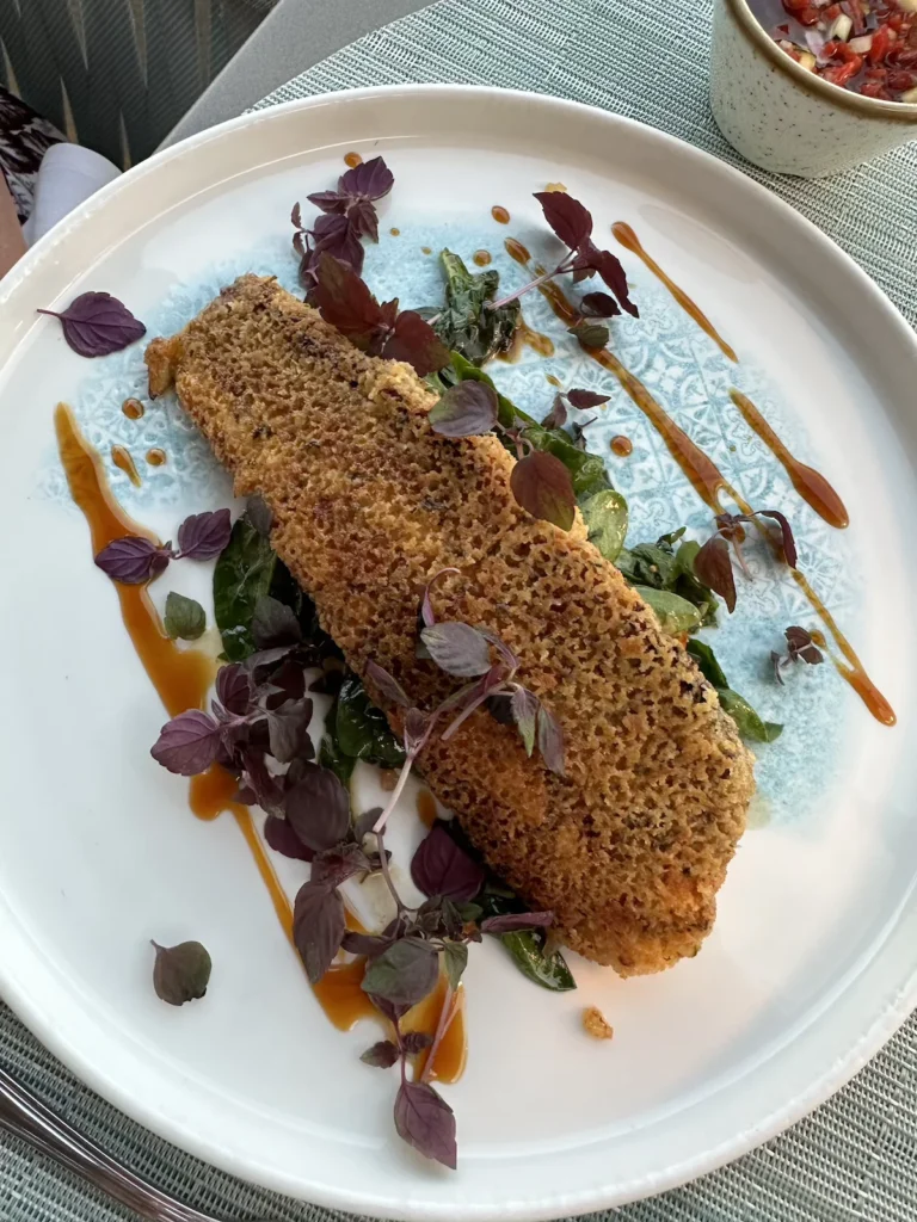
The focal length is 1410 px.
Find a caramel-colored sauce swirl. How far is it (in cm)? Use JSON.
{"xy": [671, 287], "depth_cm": 38.7}
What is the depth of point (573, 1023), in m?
0.328
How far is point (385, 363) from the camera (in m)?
0.345
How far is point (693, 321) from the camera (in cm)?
38.4
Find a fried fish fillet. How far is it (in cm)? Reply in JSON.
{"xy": [509, 584], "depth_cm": 32.5}
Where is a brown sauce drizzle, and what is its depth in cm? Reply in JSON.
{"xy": [191, 692], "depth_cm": 34.2}
